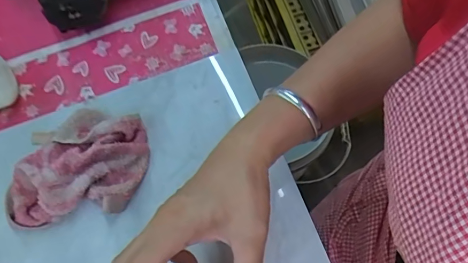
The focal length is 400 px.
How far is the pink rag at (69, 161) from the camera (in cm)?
38.5
